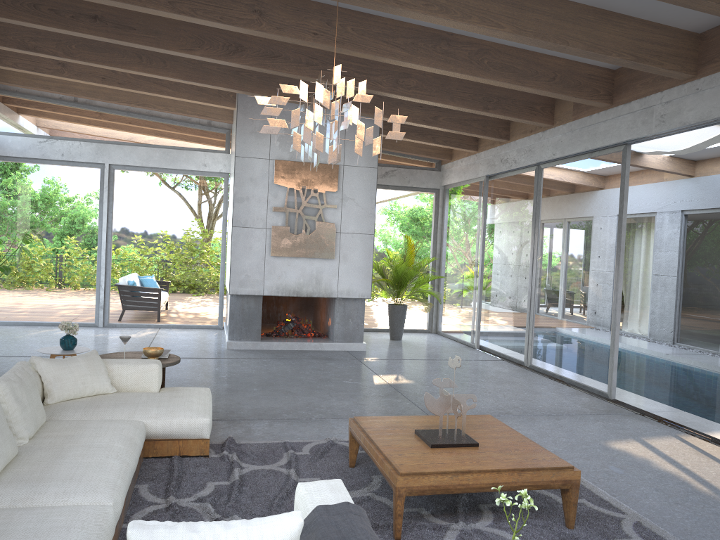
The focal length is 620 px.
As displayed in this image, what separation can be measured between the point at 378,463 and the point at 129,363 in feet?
7.77

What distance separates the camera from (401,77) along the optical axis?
7.27 metres

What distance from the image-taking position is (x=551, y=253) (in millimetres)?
7981

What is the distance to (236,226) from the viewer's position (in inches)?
341

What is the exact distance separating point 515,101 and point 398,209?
13.5 feet

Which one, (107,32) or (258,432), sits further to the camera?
(107,32)

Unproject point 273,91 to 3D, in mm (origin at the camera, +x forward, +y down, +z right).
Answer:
(8093, -2313, -1127)

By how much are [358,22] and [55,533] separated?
501 cm

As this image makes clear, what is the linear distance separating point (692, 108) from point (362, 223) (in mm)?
4639

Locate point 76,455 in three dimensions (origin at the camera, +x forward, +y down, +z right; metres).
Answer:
(3.27, 0.97, -1.48)

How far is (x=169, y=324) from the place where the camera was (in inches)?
416

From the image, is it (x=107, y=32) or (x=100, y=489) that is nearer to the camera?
(x=100, y=489)

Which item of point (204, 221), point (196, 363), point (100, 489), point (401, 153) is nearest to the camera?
point (100, 489)

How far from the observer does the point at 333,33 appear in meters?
5.89

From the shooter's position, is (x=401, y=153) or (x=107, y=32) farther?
(x=401, y=153)

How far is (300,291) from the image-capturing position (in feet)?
29.2

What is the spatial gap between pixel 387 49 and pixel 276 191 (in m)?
3.26

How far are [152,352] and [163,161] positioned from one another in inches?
231

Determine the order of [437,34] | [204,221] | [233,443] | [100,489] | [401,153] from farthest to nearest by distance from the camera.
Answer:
1. [401,153]
2. [204,221]
3. [437,34]
4. [233,443]
5. [100,489]

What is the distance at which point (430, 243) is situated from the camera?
11.6m

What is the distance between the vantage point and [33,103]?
391 inches

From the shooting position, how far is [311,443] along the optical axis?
4.67 meters

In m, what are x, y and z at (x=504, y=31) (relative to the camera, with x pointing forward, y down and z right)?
(5.03, -1.93, 1.17)
